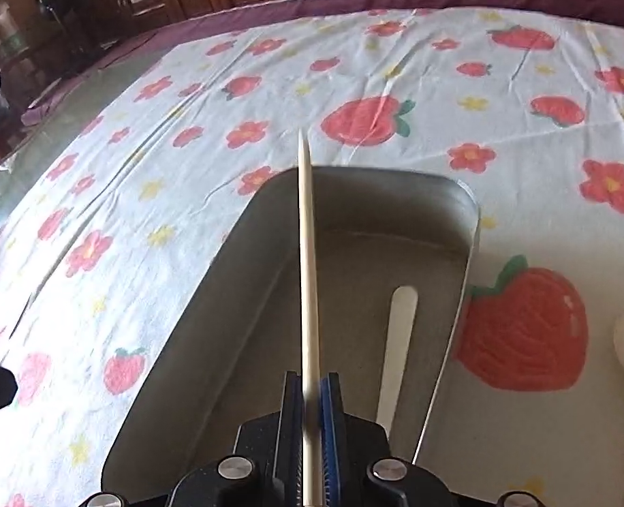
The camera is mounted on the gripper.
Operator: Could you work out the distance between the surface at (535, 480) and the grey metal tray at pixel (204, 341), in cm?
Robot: around 17.3 cm
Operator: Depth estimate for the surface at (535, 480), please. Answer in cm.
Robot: around 14.7 cm
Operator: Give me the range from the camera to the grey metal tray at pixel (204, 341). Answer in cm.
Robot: around 20.4 cm
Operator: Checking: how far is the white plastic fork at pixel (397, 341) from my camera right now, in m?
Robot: around 0.209 m
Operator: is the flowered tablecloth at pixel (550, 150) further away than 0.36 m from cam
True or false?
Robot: false
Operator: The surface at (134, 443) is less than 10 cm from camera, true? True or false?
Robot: false
